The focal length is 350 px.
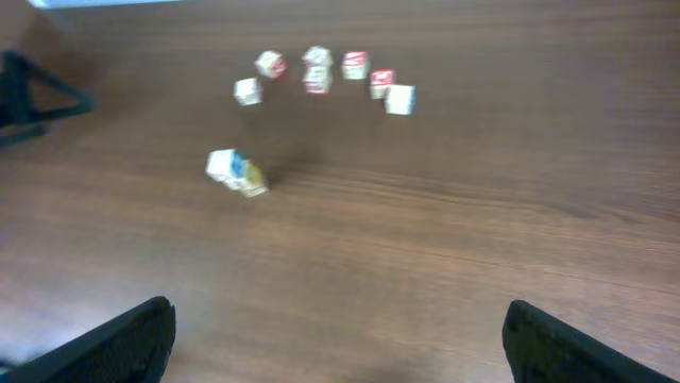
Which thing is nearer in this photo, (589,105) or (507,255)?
(507,255)

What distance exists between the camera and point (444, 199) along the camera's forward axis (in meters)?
0.455

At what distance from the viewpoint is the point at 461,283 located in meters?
0.408

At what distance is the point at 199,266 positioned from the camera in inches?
19.30

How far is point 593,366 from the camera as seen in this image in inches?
2.48

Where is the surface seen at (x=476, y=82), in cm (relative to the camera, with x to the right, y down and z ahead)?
(21.2, -16.3, 52.0)

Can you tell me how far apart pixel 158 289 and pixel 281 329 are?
195 mm

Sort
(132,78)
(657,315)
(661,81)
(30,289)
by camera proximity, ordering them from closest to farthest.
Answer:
1. (657,315)
2. (661,81)
3. (30,289)
4. (132,78)

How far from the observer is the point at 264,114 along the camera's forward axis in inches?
22.92

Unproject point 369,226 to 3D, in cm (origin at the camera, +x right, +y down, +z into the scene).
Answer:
(4.3, 4.8, 46.2)

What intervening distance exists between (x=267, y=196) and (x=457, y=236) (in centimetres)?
27.2

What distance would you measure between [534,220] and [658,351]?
0.166m

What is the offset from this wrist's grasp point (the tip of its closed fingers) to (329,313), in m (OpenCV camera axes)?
(-0.008, 0.117, 0.331)

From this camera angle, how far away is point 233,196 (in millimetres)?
527

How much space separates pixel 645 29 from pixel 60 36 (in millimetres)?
1168

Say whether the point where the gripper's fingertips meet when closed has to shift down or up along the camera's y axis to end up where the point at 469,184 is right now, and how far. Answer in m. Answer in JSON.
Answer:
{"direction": "up", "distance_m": 0.042}

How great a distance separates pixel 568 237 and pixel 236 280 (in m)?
0.422

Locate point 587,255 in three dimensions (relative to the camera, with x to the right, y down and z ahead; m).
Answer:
(0.287, 0.075, 0.392)

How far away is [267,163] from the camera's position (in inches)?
21.20

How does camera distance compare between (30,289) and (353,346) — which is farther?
(30,289)

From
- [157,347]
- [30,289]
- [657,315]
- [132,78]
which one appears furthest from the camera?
[132,78]

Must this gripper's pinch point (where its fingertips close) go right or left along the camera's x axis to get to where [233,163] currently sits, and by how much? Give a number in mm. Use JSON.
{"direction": "left", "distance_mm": 135}

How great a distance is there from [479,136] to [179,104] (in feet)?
1.715

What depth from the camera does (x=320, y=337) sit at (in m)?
0.417

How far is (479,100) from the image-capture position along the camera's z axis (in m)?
0.505

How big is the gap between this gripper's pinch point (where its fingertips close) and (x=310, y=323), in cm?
35.7

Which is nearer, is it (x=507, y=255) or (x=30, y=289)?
(x=507, y=255)
